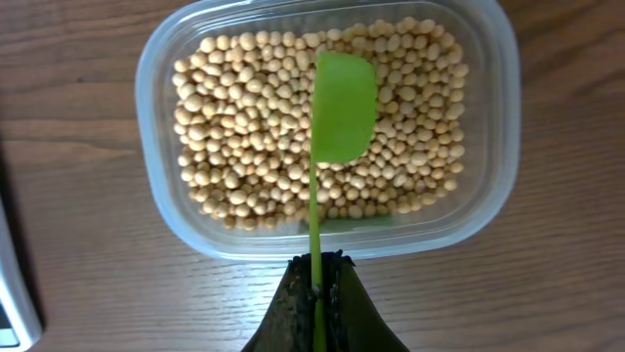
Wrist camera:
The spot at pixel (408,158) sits 0.162 meters from the camera.
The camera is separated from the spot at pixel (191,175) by 0.150 meters.
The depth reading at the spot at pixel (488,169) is 0.137 meters.
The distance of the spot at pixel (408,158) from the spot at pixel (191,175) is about 0.108 meters.
